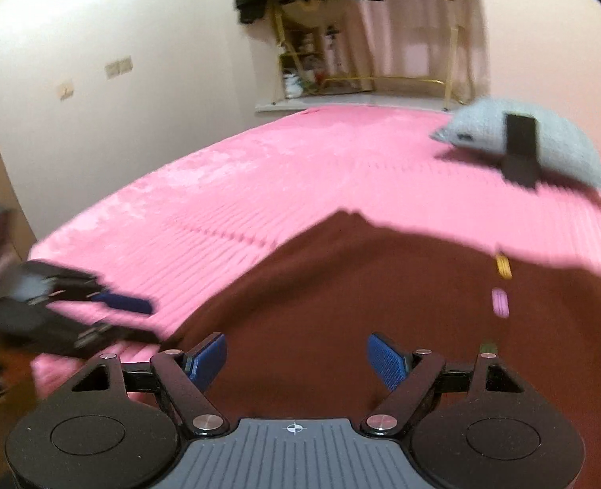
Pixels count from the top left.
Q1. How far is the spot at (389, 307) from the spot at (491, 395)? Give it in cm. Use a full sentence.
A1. From the spot at (389, 307) to the spot at (491, 395) it is 21.2 centimetres.

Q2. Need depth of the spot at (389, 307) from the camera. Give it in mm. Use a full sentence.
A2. The distance between the lens and the spot at (389, 307) is 267 millimetres.

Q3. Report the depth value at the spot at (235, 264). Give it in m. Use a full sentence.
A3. Along the camera's viewing axis, the spot at (235, 264) is 0.363 metres out.

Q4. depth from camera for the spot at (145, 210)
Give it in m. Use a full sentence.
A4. The estimated depth of the spot at (145, 210) from the camera is 0.583 metres.

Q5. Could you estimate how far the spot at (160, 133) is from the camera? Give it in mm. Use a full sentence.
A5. The camera is separated from the spot at (160, 133) by 1503 millimetres.

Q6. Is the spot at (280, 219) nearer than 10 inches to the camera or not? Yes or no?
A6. No.

